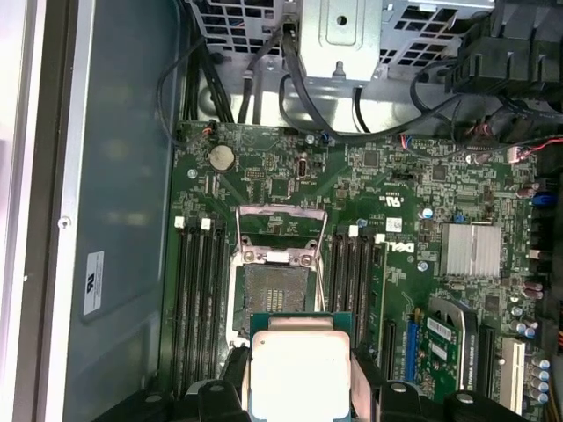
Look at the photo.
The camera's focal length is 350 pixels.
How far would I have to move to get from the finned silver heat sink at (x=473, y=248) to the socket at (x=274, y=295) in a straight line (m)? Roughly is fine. Looks like 0.17 meters.
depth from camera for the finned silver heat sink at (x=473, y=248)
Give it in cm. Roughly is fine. Depth: 28 centimeters.
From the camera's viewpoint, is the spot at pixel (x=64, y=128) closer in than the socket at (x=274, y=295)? Yes.
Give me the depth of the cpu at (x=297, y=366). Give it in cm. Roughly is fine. 15 centimeters, roughly.
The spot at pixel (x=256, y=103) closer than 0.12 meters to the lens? No.
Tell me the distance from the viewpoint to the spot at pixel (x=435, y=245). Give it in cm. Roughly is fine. 29 centimeters or so.
